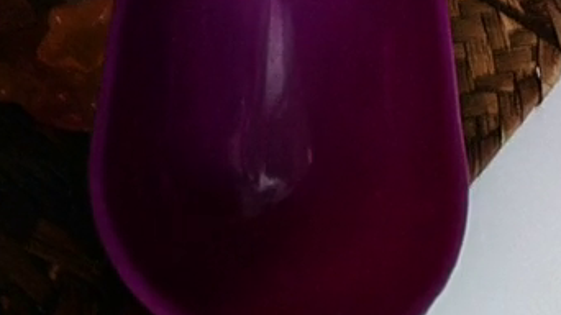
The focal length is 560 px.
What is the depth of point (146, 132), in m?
0.089
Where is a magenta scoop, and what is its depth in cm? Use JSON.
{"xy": [278, 99], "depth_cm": 10.6}
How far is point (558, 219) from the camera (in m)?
0.415
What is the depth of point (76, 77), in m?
0.118
